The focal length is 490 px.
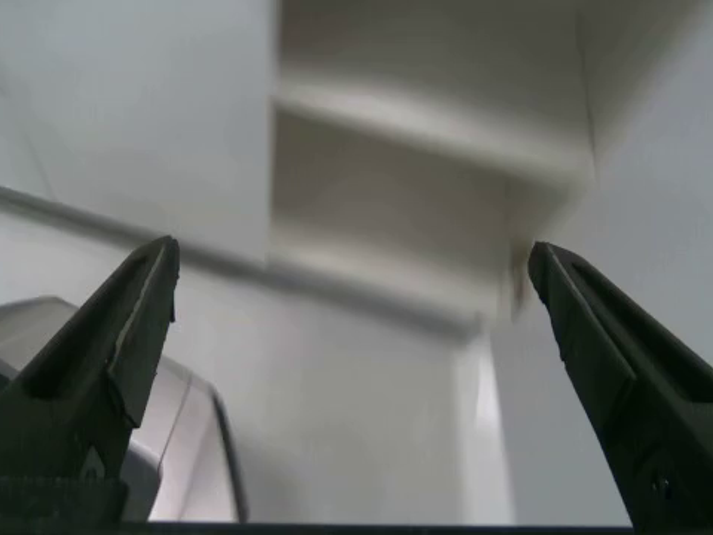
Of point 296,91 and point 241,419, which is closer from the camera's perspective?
point 296,91

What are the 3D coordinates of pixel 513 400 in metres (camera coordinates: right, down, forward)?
(0.200, 0.172, 0.642)

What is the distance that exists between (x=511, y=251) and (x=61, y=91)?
67.4 centimetres

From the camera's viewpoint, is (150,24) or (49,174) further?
(49,174)

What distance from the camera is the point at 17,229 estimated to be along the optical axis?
0.900 metres

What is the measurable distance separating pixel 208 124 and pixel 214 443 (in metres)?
0.386

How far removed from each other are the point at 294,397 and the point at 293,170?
1.307ft

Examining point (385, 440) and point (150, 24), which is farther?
point (385, 440)

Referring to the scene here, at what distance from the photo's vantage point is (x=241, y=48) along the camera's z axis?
1.688ft

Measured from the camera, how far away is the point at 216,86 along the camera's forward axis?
0.560 m

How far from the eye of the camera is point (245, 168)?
64.9 cm

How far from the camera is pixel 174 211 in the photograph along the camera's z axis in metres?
0.759

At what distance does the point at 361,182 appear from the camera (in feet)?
2.869

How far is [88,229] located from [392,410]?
676mm

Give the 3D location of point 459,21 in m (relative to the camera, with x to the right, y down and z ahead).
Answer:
(0.150, -0.363, 0.722)

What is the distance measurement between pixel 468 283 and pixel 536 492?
12.49 inches

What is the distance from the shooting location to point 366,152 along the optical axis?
92.1cm

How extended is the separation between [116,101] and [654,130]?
611mm

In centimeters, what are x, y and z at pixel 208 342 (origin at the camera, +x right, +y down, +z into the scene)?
(-25.5, 12.8, 81.2)

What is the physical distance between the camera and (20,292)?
2.713 feet

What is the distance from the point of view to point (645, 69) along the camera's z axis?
48.3 cm
